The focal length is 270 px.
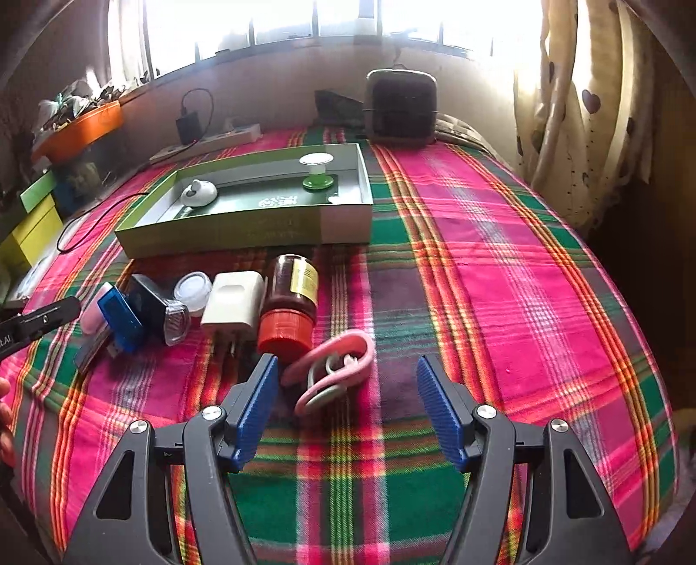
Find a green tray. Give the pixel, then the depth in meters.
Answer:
[243,227], 0.190 meters

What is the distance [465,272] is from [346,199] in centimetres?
13.5

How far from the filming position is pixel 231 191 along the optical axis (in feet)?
0.917

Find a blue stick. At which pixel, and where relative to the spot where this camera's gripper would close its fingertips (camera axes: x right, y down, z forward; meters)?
(119, 320), offset (-0.160, -0.017, 0.008)

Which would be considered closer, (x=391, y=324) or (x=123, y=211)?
(x=391, y=324)

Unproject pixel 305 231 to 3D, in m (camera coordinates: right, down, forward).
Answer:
(-0.031, -0.045, 0.196)

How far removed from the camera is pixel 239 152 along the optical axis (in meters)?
0.402

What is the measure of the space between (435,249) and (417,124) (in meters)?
0.283

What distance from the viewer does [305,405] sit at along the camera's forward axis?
113mm

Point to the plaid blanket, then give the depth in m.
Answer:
(500, 261), 0.191 m

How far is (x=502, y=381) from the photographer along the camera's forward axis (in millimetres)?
125

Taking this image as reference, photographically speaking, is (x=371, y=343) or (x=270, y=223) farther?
(x=270, y=223)

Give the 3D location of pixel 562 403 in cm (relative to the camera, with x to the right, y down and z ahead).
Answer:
(12.8, 6.6, 10.9)

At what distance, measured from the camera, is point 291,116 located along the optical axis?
1.639ft

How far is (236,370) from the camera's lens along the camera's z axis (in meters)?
0.136

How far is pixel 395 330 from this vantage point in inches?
5.99

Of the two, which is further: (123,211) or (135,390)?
(123,211)

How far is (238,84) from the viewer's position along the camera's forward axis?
0.425 meters

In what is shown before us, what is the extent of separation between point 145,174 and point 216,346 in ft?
1.710

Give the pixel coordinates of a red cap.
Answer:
(286, 332)

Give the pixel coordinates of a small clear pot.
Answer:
[194,291]

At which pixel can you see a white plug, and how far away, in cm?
(232, 304), 14.4 cm

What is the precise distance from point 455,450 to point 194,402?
0.130 meters
